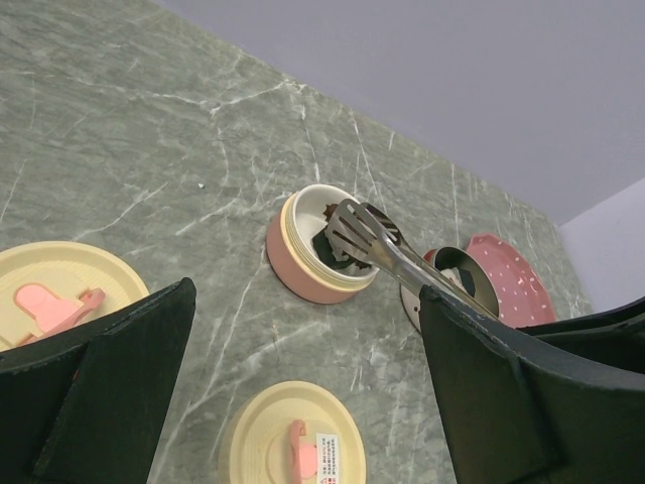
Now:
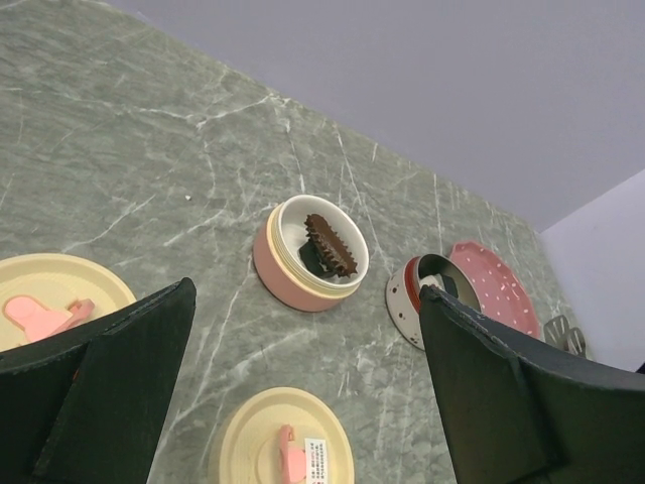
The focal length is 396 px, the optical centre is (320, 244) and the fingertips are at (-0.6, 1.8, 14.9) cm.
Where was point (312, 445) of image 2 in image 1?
[324, 440]
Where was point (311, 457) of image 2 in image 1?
[323, 452]
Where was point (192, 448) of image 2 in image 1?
[203, 440]
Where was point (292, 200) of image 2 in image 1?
[307, 189]
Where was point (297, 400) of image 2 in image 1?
[309, 395]
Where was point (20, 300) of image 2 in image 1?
[31, 289]
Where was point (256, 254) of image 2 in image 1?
[269, 244]
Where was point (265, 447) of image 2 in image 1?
[276, 441]
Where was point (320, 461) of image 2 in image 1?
[332, 457]
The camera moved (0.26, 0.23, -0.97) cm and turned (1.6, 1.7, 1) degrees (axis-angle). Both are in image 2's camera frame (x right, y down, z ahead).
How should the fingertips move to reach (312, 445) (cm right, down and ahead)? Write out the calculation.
Same point in image 1: (324, 440)
Lens distortion: small
Without the rotation = (324, 440) rotated by (-1.6, -1.7, -1) degrees = (316, 454)
Shift in y = 454 - 445 = 9 px, too small to triangulate
Depth by eye: about 31.1 cm
Right of the camera = (x - centre x) * depth / focal length = (312 - 320) * 31.1 / 396 = -0.6 cm
Down from the camera = (y - centre y) * depth / focal length = (445 - 244) * 31.1 / 396 = 15.8 cm
From the fingertips = (right, down, depth) - fingertips = (-0.6, 15.8, 31.1) - (-0.6, 1.8, 14.9) = (0.0, 14.0, 16.2) cm
Between the fingers? no
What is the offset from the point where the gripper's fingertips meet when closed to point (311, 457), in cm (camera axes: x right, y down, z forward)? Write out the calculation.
Same point in image 1: (323, 452)
Lens distortion: small
Without the rotation = (323, 452) rotated by (-1.6, -1.7, -1) degrees = (315, 466)
Shift in y = 466 - 457 = 9 px, too small to triangulate
Depth by eye: about 30.5 cm
Right of the camera = (x - centre x) * depth / focal length = (311 - 320) * 30.5 / 396 = -0.7 cm
Down from the camera = (y - centre y) * depth / focal length = (457 - 244) * 30.5 / 396 = 16.4 cm
From the fingertips = (right, down, depth) - fingertips = (-0.7, 16.4, 30.5) - (-0.6, 1.8, 14.9) = (-0.1, 14.6, 15.6) cm
Between the fingers? no
